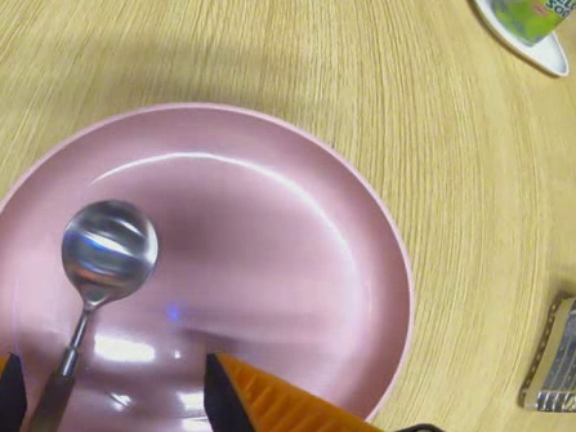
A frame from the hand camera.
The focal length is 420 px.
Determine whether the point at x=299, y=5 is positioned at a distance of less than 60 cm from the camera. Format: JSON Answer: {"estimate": true}
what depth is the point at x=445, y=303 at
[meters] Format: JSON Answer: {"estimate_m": 0.256}
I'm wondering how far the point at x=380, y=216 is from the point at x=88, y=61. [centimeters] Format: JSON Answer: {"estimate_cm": 20.3}
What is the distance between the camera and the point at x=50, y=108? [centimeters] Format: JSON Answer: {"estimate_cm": 21.0}
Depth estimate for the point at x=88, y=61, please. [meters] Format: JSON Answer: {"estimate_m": 0.227}
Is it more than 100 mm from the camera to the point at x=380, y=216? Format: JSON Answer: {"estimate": true}
